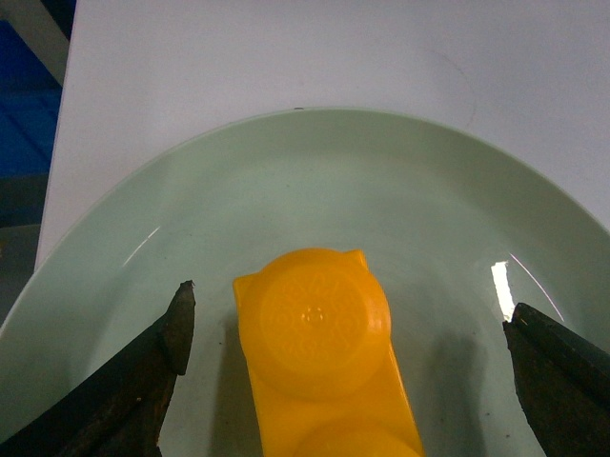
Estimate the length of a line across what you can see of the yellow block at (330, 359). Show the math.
True size ≈ 2.9 cm
Edge pixels: (250, 376), (391, 347)
Apparent size = √((391 - 250)² + (376 - 347)²) = 144 px
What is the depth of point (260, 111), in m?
0.15
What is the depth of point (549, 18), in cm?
17.7
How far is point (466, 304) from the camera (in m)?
0.12
